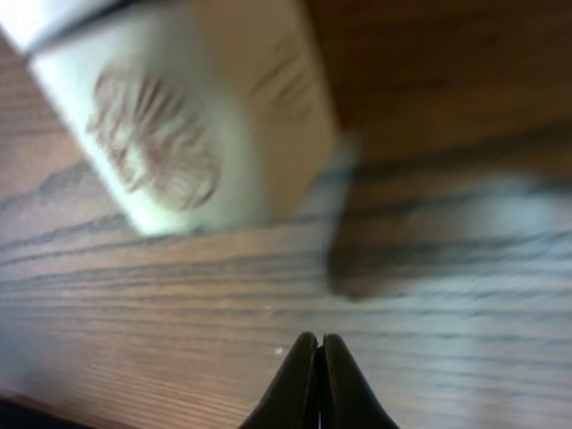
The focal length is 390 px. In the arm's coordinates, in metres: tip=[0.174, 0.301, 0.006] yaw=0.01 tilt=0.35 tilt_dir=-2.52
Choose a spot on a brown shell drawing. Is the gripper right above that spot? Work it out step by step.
Brown shell drawing: at (148, 124)
Going straight down, the gripper lands at: (335, 304)
Gap right in the image: about -0.019 m
Gap up in the image: about 0.063 m
Image right, in the arm's axes = (cos(yaw), sin(yaw)) = (cos(0.01), sin(0.01)) = (1.000, 0.010)
Image up, in the arm's axes = (-sin(yaw), cos(yaw)) = (-0.010, 1.000)
Move = gap right * image right + gap up * image up = -0.019 * (1.000, 0.010) + 0.063 * (-0.010, 1.000) = (-0.020, 0.063) m
Target = tip + move = (0.174, 0.301) + (-0.020, 0.063) = (0.154, 0.364) m
Distance to move = sqrt((-0.020)^2 + 0.063^2) = 0.066 m
Lined up (within 0.02 m)? 0.066 >= 0.02, so no
